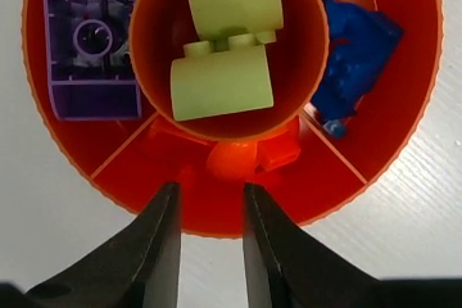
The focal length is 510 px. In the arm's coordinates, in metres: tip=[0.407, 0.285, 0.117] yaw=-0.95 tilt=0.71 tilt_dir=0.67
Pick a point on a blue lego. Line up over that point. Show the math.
Blue lego: pixel (363, 36)
Spot straight below the gripper: (219, 151)
Offset right in the image ~ 0.062 m
Offset up in the image ~ 0.047 m
Image right, in the arm's axes = (cos(yaw), sin(yaw)) = (cos(-0.95), sin(-0.95)) = (0.582, -0.813)
Image up, in the arm's axes = (-sin(yaw), cos(yaw)) = (0.813, 0.582)
Move = offset right * image right + offset up * image up = 0.062 * (0.582, -0.813) + 0.047 * (0.813, 0.582) = (0.074, -0.023) m
Target = tip + move = (0.407, 0.285) + (0.074, -0.023) = (0.481, 0.262) m
Length of the move = sqrt(0.074**2 + (-0.023)**2) = 0.077 m
Lined up before the move (within 0.02 m)? 0.077 >= 0.02, so no
